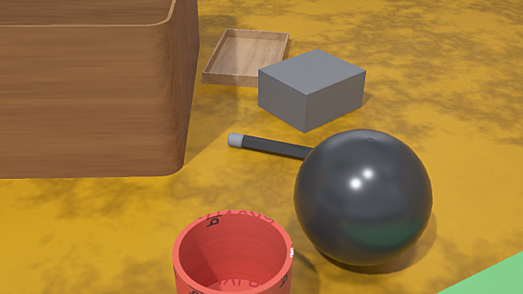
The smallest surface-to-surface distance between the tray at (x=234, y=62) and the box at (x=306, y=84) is 12 mm.
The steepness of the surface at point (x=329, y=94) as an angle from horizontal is 90°.
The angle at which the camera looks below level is 34°.
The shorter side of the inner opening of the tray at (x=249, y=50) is 58 mm.
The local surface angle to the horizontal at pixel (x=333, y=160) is 37°.
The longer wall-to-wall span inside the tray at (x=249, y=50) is 96 mm.
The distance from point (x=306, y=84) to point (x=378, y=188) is 150 mm.
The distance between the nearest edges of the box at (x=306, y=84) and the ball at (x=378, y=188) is 78 mm.
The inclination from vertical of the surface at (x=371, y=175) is 54°.
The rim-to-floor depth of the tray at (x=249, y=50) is 8 mm.
